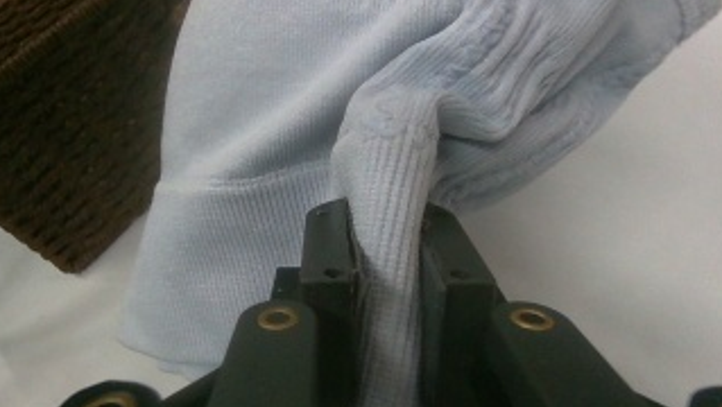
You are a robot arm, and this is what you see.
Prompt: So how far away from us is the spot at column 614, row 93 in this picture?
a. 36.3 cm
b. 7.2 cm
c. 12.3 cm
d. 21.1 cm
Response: c. 12.3 cm

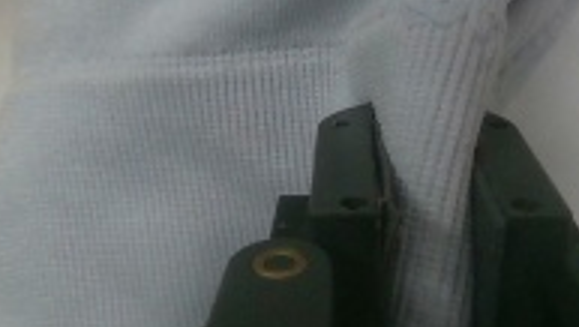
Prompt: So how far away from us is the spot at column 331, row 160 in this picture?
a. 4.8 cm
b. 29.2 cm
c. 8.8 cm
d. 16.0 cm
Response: c. 8.8 cm

